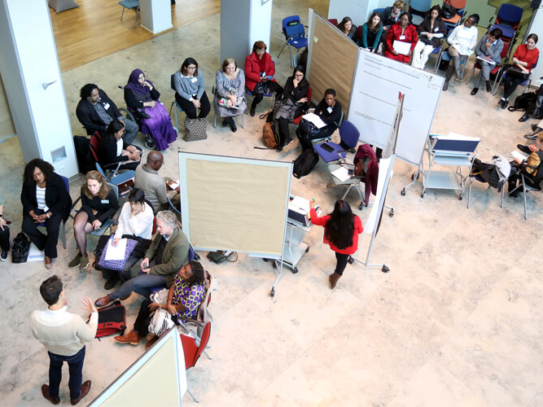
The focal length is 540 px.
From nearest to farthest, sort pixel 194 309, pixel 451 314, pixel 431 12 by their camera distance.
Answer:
pixel 194 309, pixel 451 314, pixel 431 12

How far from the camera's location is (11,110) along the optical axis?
7.18m

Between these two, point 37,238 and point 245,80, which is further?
point 245,80

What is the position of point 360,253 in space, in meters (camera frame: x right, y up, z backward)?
(1.16, -0.65, -7.13)

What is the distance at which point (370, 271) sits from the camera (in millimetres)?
6890

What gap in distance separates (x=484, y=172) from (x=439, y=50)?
3924mm

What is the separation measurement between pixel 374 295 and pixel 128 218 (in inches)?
121

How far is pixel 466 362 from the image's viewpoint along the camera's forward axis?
5.99 m

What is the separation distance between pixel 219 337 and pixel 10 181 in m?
4.03

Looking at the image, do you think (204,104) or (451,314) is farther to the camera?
(204,104)

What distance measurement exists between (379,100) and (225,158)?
314cm

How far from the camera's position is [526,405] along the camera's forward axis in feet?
18.6

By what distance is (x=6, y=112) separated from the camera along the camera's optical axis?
737 cm

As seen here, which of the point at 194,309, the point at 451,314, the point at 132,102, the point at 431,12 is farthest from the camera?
the point at 431,12

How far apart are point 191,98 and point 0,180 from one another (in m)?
3.11

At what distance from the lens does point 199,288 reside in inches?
207

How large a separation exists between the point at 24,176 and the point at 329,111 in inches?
174

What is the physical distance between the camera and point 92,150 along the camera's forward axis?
7.18 metres

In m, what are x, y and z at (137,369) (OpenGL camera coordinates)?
(-0.88, -1.09, -3.51)

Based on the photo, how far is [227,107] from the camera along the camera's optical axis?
879cm

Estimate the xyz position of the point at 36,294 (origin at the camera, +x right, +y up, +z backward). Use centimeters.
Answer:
(-276, -106, -623)

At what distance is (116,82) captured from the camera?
9.74m

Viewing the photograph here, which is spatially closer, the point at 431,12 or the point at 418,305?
the point at 418,305
